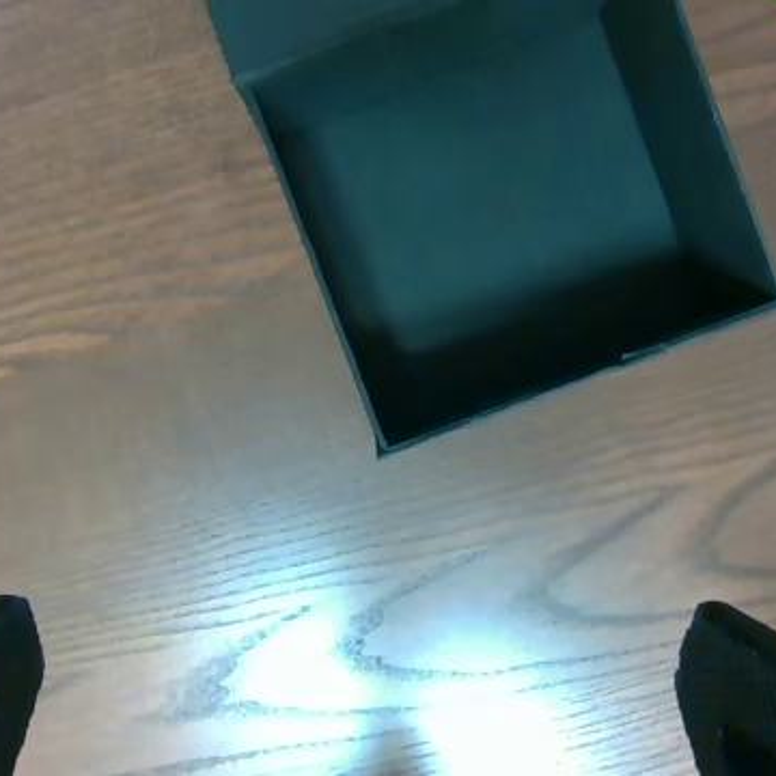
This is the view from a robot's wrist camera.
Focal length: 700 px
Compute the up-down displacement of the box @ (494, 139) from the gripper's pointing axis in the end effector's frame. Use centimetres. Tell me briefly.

Just 2.6 cm up.

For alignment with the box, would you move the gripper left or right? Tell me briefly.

Right, that's it.

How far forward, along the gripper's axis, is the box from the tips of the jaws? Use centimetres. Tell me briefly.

Approximately 34.0 cm.

